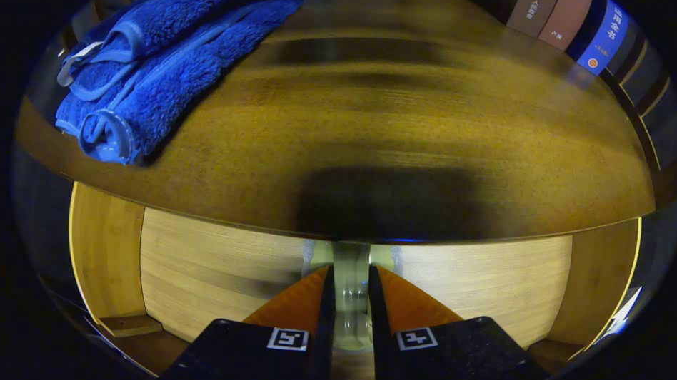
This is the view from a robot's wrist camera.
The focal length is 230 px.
**Is the open light-wood drawer at (213,268) nearer the camera than the spot at pixel (204,133), or is it the reverse?**
the spot at pixel (204,133)

**how far is the open light-wood drawer at (213,268) from the dark wooden countertop at (391,125) in real life
Measure in meters.**
0.201 m

**The spot at pixel (484,274) and the dark wooden countertop at (391,125): which one is nearer to the camera?**
the dark wooden countertop at (391,125)

**Depth to the spot at pixel (518,50), please. Measure in meters.**
0.093 m

**The spot at pixel (328,152) vs the spot at pixel (157,212): is the first one farther from the camera?**
no

**What's the distance to the spot at pixel (204,298) from the camera position, in meters?**
0.174 m

**What's the depth of the spot at pixel (260,287) in this frame, in meters?**
0.175 m

